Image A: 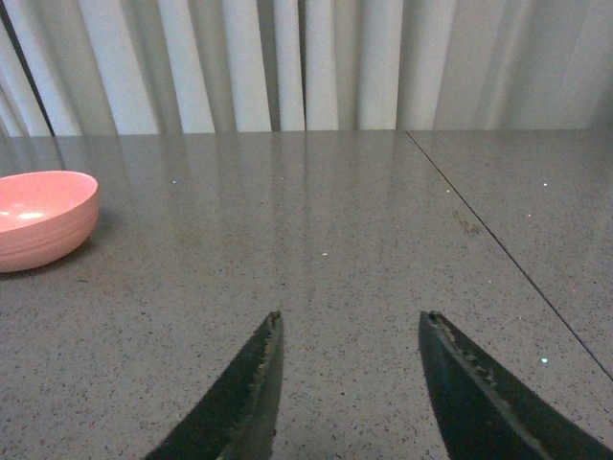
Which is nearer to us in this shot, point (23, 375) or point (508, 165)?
The nearer one is point (23, 375).
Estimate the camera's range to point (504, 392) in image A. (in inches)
Around 2.7 inches.
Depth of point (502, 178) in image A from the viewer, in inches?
About 19.3 inches from the camera.
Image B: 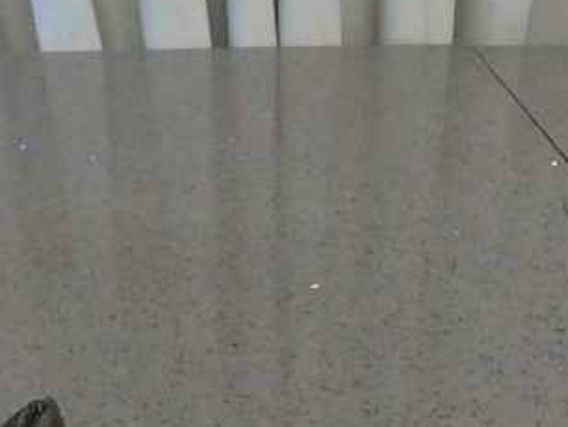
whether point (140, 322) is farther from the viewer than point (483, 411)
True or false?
True.
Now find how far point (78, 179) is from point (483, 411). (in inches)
Straight line: 11.2 inches.
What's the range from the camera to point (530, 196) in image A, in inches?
It's roughly 17.4 inches from the lens.
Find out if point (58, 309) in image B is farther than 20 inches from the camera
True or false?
False.
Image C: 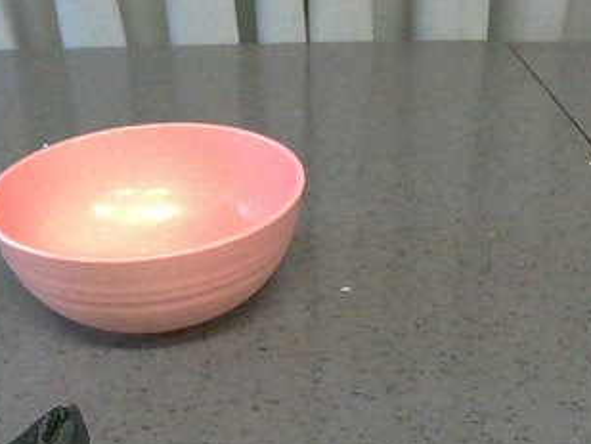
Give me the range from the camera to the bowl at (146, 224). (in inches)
15.1 inches, roughly.
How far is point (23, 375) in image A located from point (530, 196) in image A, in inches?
Roughly 19.7 inches.
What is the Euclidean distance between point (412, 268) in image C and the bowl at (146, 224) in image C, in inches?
5.3 inches
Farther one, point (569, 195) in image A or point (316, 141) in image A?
Probably point (316, 141) in image A.
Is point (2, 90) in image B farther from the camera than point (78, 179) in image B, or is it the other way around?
Point (2, 90) in image B is further away.
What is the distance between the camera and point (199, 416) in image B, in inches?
About 10.4 inches from the camera.
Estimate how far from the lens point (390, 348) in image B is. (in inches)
I'd say 11.8 inches.
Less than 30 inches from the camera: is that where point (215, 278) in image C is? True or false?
True.
